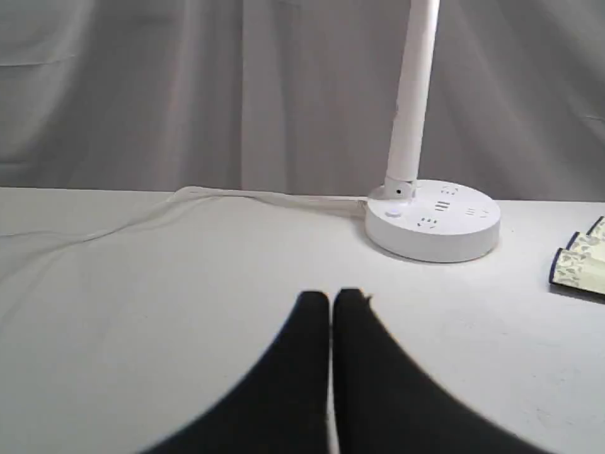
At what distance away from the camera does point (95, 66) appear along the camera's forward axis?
4.656 ft

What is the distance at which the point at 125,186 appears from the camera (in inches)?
59.80

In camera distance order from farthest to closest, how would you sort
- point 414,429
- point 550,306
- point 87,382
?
point 550,306 > point 87,382 > point 414,429

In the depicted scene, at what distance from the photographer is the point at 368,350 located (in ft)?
0.294

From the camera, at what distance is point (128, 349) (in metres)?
0.453

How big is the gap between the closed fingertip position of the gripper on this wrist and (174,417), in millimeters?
299

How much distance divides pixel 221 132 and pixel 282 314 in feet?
3.308

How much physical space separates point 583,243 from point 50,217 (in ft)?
1.917

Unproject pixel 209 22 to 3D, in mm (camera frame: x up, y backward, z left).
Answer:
(491, -1350, 223)

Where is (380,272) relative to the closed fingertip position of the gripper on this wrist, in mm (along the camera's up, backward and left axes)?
(-21, -429, -70)

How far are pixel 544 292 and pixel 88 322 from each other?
1.312 ft

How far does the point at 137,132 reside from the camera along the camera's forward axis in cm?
145.8

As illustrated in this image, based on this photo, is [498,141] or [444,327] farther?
[498,141]

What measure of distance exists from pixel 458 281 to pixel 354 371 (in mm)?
473

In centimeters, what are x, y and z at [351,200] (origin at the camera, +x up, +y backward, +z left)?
(3.2, -70.1, -6.1)

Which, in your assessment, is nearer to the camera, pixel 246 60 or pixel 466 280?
pixel 466 280

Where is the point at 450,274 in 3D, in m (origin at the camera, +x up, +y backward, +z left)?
(-0.046, -0.547, -0.143)

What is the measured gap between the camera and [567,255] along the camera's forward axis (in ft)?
1.812

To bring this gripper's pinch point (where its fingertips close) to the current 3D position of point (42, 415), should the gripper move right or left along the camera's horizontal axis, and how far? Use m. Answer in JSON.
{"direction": "left", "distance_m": 0.177}

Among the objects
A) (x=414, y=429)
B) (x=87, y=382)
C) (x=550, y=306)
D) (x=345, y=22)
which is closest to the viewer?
(x=414, y=429)

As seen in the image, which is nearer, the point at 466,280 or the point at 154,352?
the point at 154,352

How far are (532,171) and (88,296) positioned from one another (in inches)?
50.21

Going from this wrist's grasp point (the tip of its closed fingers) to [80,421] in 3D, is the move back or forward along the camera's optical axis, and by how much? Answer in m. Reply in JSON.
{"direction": "forward", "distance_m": 0.263}

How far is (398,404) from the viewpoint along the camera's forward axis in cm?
7.4

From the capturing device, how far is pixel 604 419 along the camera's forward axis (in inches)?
15.13

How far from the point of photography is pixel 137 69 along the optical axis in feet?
4.616

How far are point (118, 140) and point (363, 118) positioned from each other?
0.632 meters
